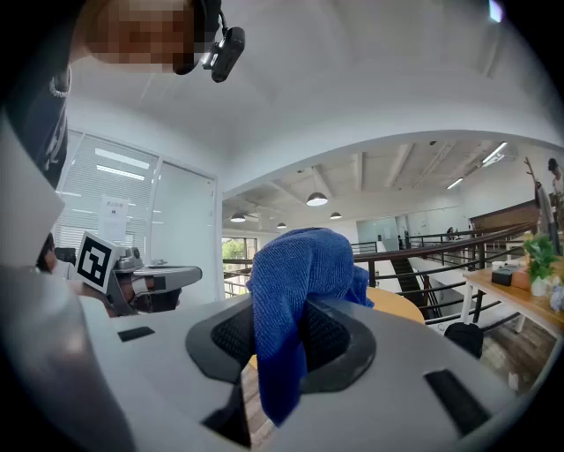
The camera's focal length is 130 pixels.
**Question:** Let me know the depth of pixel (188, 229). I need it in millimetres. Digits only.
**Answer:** 1691

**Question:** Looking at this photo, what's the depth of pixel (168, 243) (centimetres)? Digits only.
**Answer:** 144.0

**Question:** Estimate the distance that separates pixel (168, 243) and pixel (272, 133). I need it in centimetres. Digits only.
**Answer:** 221.7

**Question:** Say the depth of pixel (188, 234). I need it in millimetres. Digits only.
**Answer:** 1684

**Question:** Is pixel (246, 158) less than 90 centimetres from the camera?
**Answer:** Nope

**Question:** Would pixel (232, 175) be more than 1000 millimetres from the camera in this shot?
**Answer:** Yep

